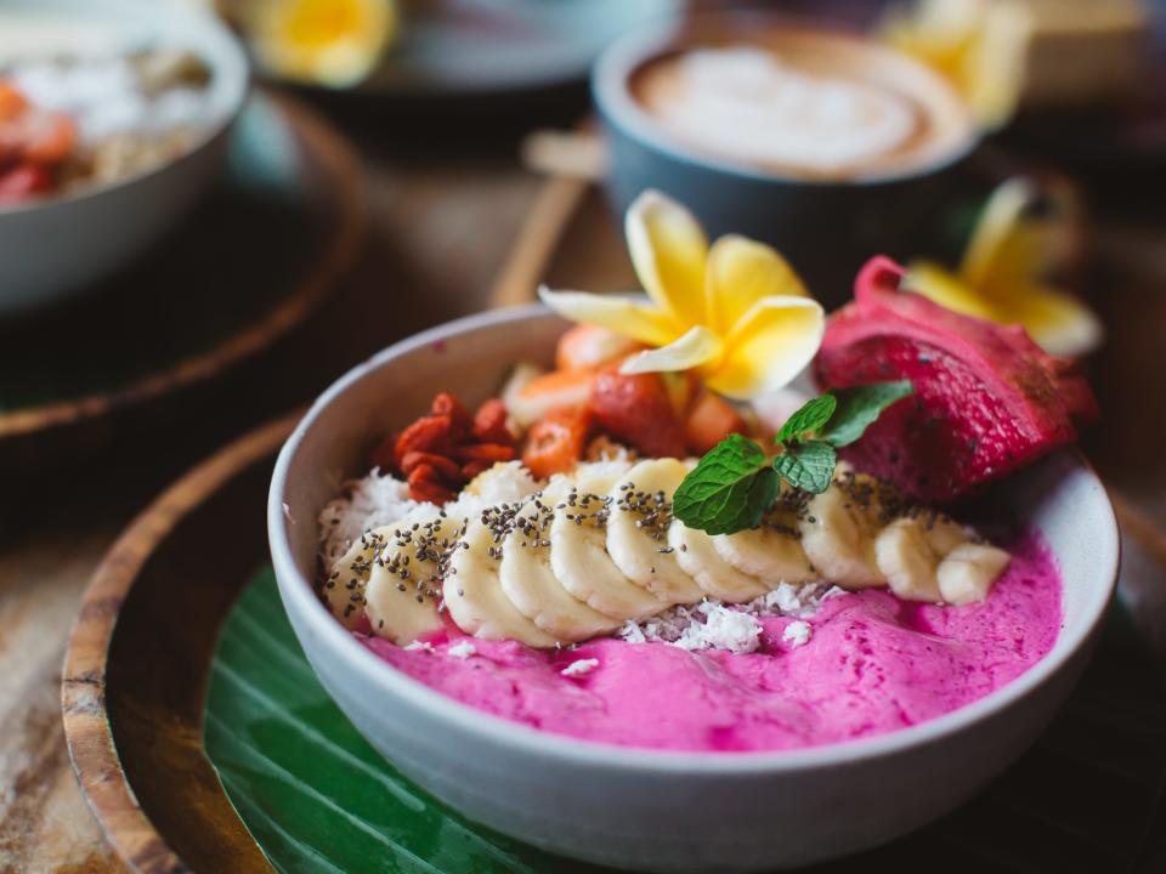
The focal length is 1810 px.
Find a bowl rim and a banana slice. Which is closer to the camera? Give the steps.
Bowl rim: pixel (613, 753), depth ≈ 28.7 cm
Banana slice: pixel (592, 549), depth ≈ 33.9 cm
Compare the depths: 28.7 < 33.9
Closer: bowl rim
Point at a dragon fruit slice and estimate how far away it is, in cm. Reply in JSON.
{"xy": [952, 389], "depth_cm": 36.2}
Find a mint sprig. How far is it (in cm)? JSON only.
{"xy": [796, 460], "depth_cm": 34.7}
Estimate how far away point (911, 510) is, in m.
0.362
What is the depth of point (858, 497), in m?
0.359
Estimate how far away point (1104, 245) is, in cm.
57.7
